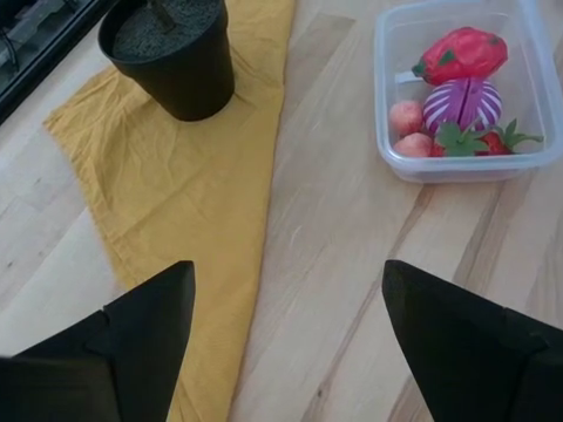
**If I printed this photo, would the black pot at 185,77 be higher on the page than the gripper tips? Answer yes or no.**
Yes.

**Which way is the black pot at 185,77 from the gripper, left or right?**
Left.

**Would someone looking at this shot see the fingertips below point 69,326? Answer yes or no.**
No.

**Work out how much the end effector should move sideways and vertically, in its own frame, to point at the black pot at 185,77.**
Left by 0.075 m; up by 0.055 m.

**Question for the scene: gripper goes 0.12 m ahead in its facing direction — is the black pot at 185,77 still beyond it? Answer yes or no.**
Yes.

